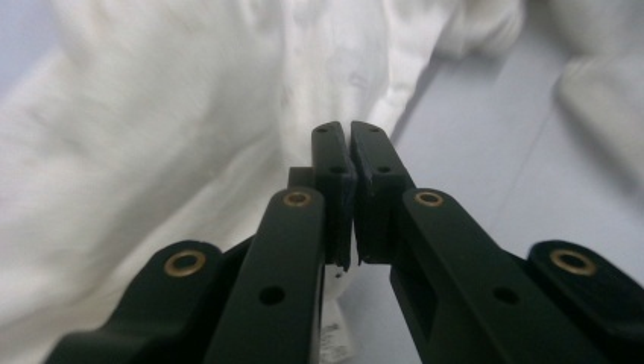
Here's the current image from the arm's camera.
Estimate the distance from the camera to the white fabric at column 152, row 152. 119 mm.
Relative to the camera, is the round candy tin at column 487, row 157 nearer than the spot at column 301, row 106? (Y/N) I can't see the round candy tin here.
